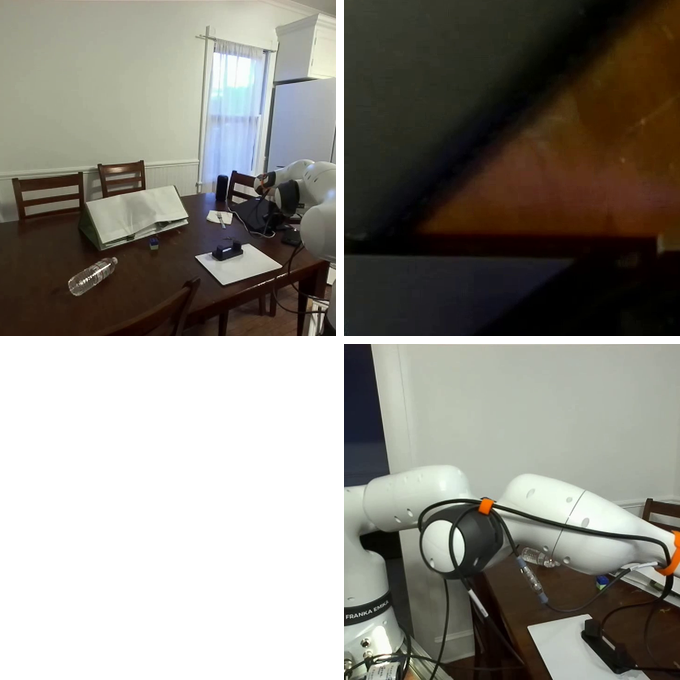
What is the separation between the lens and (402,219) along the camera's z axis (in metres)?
0.174

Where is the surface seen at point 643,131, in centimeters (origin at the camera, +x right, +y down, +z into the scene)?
(3.2, -0.9, 16.3)

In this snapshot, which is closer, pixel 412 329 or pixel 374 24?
pixel 374 24

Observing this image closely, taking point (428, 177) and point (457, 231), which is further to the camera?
point (457, 231)

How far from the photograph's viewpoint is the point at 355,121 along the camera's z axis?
159 mm

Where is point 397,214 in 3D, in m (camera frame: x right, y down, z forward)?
(-0.026, 0.011, 0.171)

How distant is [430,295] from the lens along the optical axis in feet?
0.594

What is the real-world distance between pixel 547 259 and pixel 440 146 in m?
0.039

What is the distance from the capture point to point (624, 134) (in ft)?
0.538

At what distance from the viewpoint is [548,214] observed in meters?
0.177

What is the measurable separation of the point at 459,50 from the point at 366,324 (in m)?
0.081

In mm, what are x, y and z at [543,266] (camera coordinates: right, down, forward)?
(8, 25, 172)

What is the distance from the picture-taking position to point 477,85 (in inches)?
5.93

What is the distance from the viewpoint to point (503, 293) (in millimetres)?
177

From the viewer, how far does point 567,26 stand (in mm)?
141

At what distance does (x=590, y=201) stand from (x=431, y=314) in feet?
0.165

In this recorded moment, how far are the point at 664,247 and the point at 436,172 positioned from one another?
0.192 ft

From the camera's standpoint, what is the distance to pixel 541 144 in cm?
16.9

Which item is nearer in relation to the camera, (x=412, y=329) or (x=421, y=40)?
(x=421, y=40)

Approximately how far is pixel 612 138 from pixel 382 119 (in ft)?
0.175
